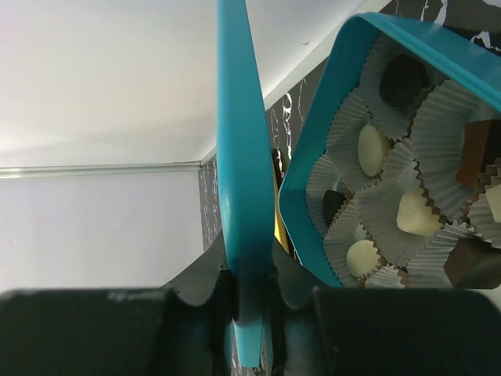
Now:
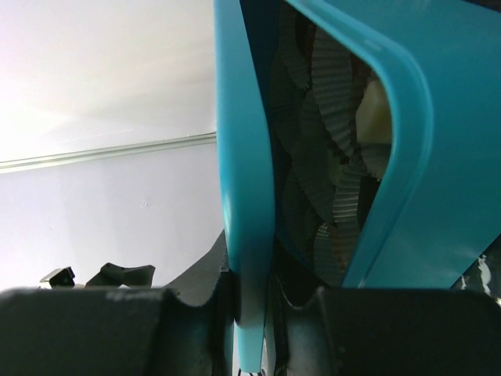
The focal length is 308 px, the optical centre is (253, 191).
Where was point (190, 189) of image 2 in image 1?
[165, 214]
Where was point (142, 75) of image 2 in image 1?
[154, 112]
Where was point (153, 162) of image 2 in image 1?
[131, 184]
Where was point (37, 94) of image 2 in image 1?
[45, 116]
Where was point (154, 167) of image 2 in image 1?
[131, 188]
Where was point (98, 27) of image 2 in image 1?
[136, 74]
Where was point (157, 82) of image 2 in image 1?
[165, 118]
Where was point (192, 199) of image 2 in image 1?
[166, 224]
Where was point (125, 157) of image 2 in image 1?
[102, 175]
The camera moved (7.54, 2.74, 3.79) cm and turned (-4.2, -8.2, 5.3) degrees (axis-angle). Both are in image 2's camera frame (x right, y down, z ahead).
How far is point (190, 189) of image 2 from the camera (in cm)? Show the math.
Match in image 1: (165, 214)
Lens distortion: small
With the camera's turn undone = (165, 214) rotated by (4.2, 8.2, -5.3) degrees = (213, 197)
Shift in x = 213 - 190 = 23 px
Pixels from centre = 213 - 253 = -40 px
Depth = (focal length * move right - pixels from centre * move ahead) / shift = (308 * 7.54 - (-40) * 3.79) / 23 = (2322.32 - (-151.6)) / 23 = 2473.92 / 23 = 107.6 cm
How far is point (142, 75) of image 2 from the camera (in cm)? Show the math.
Match in image 1: (154, 112)
Lens distortion: small
With the camera's turn undone = (154, 112) rotated by (4.2, 8.2, -5.3) degrees = (192, 98)
Shift in x = 192 - 142 = 50 px
Pixels from centre = 192 - 253 = -61 px
Depth = (focal length * move right - pixels from centre * move ahead) / shift = (308 * 7.54 - (-61) * 3.79) / 50 = (2322.32 - (-231.19)) / 50 = 2553.51 / 50 = 51.1 cm
